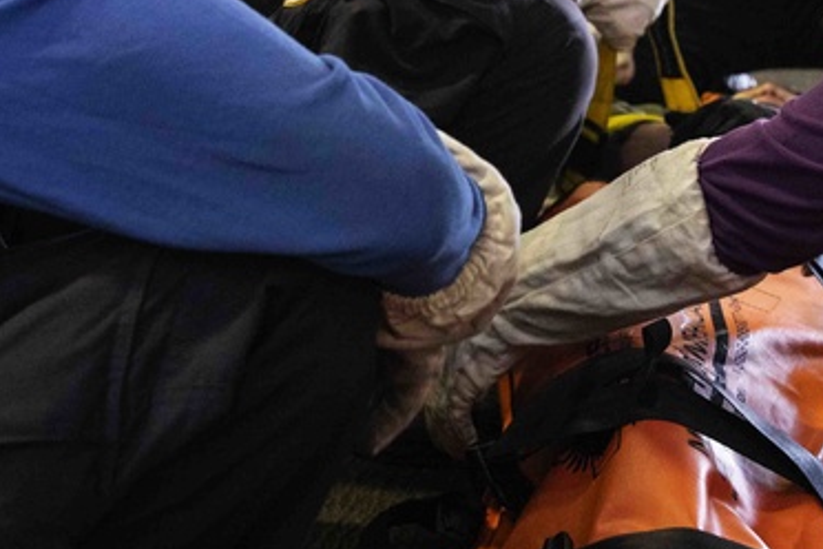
Input: What's the camera's distance to the white work glove at 594,280?
Output: The white work glove at 594,280 lies at roughly 1.29 metres from the camera.
